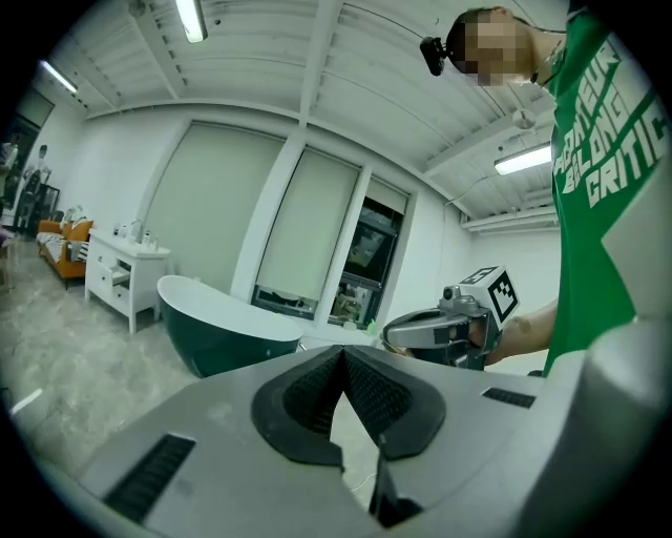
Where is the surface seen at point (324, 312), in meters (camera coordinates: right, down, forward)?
(-0.165, 0.486, 1.710)

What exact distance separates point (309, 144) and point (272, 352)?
7.263ft

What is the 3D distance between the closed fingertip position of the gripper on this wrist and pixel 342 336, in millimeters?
1803

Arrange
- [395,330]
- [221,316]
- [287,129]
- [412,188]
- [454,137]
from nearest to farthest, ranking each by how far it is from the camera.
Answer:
[395,330], [221,316], [454,137], [287,129], [412,188]

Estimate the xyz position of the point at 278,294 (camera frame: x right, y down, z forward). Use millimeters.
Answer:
(-727, 313, 1811)

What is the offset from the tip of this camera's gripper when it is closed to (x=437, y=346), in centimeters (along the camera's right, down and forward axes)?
(11.1, 4.2, 5.7)

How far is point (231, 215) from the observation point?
1.509m

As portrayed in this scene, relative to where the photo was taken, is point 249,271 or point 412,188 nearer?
point 249,271

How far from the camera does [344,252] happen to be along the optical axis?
173.2 centimetres

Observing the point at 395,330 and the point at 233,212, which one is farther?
the point at 233,212

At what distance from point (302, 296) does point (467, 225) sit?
268.0 centimetres

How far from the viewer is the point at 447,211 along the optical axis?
2.135 meters

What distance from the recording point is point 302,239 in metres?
1.754

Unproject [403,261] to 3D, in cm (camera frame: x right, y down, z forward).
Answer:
(79.9, -9.3, 191.9)

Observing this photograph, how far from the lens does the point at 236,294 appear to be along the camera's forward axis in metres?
1.430

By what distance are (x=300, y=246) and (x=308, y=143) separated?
1283 millimetres

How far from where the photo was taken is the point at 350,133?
1.468 meters

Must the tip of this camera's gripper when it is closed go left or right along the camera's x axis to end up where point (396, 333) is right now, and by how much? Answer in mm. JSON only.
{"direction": "right", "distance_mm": 61}

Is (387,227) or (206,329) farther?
(387,227)

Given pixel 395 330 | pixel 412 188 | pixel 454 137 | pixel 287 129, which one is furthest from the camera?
pixel 412 188

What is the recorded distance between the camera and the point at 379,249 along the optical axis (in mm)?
2160

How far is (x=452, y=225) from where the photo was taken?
7.116 feet

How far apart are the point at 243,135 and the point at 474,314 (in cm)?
254.2

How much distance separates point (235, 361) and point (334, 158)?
7.605ft

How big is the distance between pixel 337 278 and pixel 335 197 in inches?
38.74

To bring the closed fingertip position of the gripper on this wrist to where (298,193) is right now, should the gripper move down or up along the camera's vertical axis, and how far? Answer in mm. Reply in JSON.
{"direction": "up", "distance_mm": 916}

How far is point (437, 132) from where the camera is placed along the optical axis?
1.217 m
